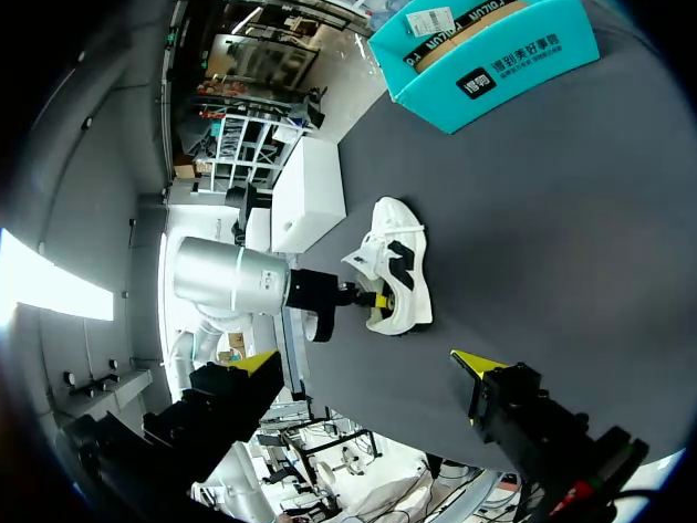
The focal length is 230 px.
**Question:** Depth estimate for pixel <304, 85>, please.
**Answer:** 3.89m

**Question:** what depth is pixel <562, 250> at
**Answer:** 0.22m

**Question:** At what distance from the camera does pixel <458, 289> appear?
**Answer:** 0.38m

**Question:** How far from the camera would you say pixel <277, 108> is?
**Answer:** 2.79m

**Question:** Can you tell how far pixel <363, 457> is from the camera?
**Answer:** 1.86m

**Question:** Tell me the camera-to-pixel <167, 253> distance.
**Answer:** 3.75m

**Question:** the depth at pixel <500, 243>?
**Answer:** 0.31m

